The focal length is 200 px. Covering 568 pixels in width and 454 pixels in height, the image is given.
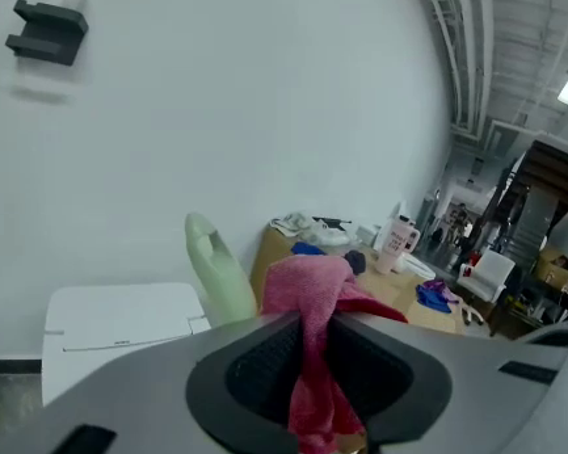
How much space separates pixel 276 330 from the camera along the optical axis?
0.086 m

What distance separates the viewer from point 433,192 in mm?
2750

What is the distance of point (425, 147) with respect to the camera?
1763 mm

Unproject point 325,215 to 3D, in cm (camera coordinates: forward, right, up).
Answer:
(107.3, 23.0, 6.1)

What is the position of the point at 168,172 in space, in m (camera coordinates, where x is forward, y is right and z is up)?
(0.514, -0.324, 0.146)

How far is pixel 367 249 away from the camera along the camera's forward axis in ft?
3.221

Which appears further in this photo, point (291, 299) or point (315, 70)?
point (315, 70)

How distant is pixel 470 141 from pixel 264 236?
427.5cm

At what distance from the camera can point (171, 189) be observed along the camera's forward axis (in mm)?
538

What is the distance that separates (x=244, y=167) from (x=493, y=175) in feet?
16.870

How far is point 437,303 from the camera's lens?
22.75 inches

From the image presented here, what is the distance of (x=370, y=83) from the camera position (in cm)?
81.9

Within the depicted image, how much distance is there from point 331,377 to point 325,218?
3.282 ft

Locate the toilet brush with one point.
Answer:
[218,272]

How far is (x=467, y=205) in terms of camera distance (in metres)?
3.314

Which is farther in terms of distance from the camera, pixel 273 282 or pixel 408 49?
pixel 408 49

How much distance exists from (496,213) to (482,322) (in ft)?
7.991

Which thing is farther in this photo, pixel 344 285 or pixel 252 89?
pixel 252 89
